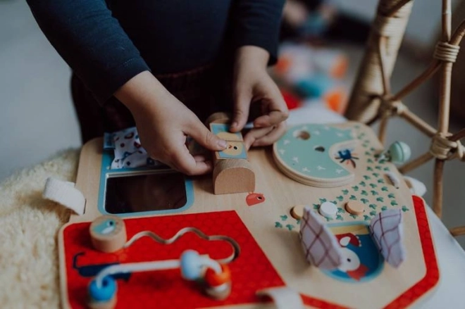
Guess how far the wooden block at (230, 160) is from the lens. In millimetres, please. Tell me briefly.

732 mm.

Guess how far the arched wooden block at (233, 177) is from the lens. In millimetres, please. Tell me briefly.

732 mm.

Guess how far the blue toy element at (315, 154) is from the lens. In millimetres, please. Tell me briefly.

800 mm.

